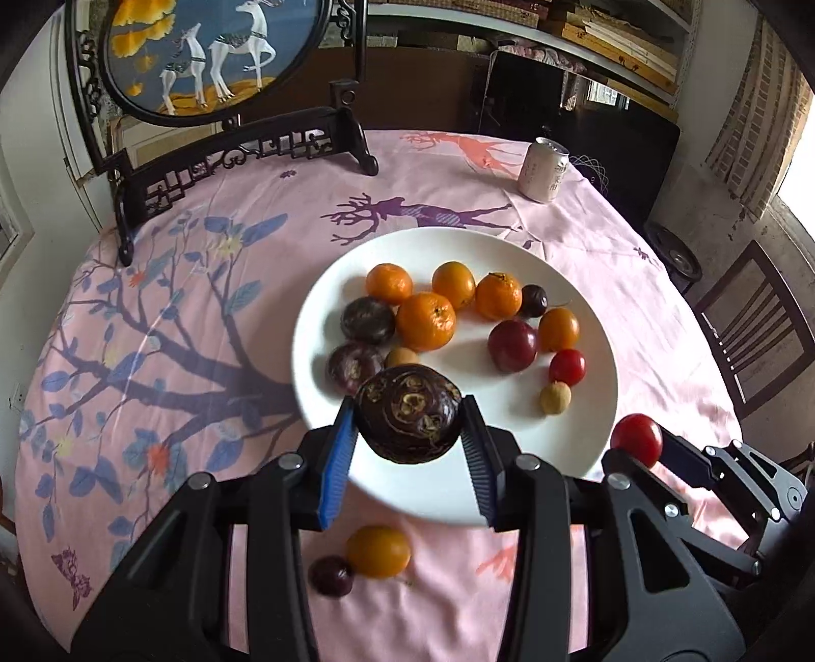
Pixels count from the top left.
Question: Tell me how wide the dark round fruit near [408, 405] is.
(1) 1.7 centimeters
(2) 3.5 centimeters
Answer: 2

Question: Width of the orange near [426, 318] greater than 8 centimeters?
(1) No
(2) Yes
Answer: 1

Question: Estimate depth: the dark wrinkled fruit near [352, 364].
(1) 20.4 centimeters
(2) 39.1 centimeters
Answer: 1

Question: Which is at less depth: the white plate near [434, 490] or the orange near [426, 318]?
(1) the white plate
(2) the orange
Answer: 1

